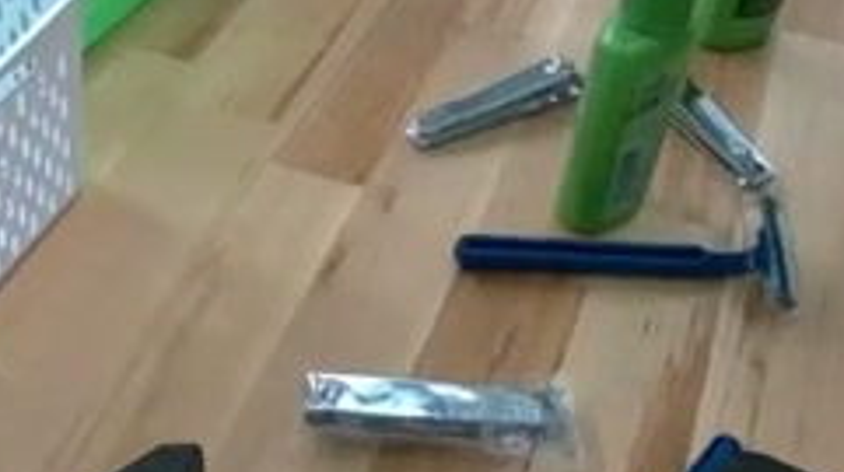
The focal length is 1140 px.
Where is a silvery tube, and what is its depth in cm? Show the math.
Position in the image: (429, 414)
Endpoints: (302, 401), (571, 420)
Apparent span = √((571 - 302)² + (420 - 401)²) = 270 px
Physical span ≈ 8.2 cm
Depth = focal length × physical span / apparent span = 1140 × 8.2 / 270 = 34.6 cm
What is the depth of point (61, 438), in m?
0.336
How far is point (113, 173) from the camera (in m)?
0.417
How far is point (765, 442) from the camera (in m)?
0.347
